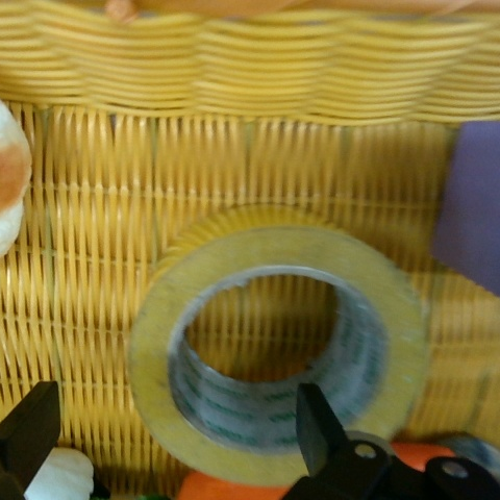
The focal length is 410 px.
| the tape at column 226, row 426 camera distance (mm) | 175 |
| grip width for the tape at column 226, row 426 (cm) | 11.1 |
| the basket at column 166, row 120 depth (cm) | 17.4 |
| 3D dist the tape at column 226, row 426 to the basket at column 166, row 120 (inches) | 5.3 |
